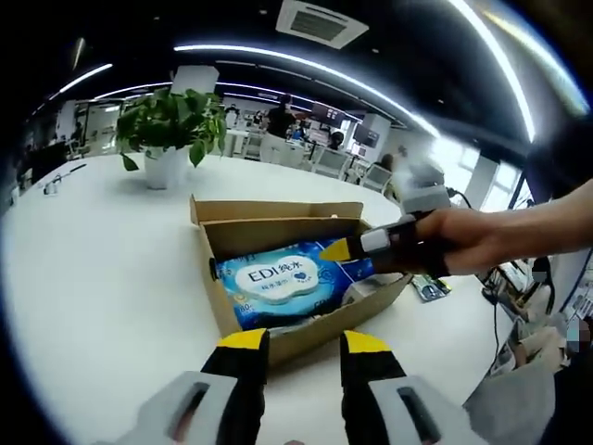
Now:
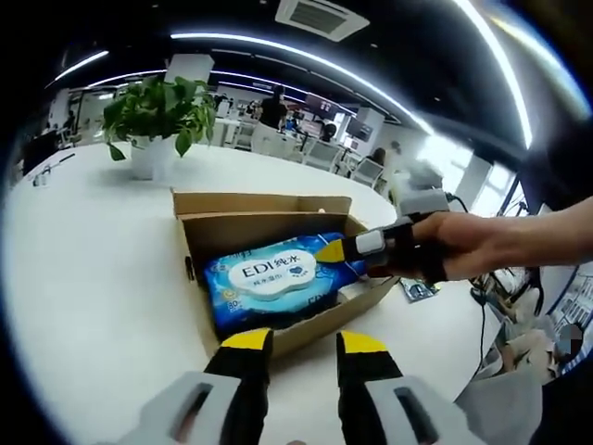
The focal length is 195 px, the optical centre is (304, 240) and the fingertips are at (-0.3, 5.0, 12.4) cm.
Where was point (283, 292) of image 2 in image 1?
[290, 296]
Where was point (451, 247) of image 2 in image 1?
[454, 242]
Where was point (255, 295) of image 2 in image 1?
[265, 299]
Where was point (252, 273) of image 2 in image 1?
[259, 277]
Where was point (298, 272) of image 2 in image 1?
[302, 278]
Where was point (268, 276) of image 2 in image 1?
[275, 281]
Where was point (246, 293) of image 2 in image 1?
[256, 297]
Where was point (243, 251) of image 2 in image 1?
[246, 256]
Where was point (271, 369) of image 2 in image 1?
[276, 369]
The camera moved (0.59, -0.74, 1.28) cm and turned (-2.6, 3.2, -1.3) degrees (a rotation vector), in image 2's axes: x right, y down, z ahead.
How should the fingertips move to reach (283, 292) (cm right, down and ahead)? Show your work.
Match in image 1: (290, 296)
Lens distortion: small
Corrected for the turn = (290, 296) rotated by (2.6, -3.2, 1.3) degrees = (278, 286)
Disparity in y = 286 - 292 = -6 px, too small to triangulate
Estimated depth: about 20.2 cm
Right of the camera: about -2.3 cm
Down from the camera: about 5.5 cm
From the fingertips = (right, down, depth) - fingertips = (-2.3, 5.5, 20.2) - (-0.3, 5.0, 12.4) = (-2.0, 0.5, 7.8) cm
Would the fingertips close on that exact spot? no
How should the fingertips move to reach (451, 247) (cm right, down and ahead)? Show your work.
Match in image 1: (454, 242)
Lens distortion: too large to triangulate
Estimated depth: about 16.5 cm
Right of the camera: about 15.6 cm
Down from the camera: about 0.7 cm
From the fingertips = (right, down, depth) - fingertips = (15.6, 0.7, 16.5) - (-0.3, 5.0, 12.4) = (15.9, -4.3, 4.1) cm
Would the fingertips close on that exact spot? no
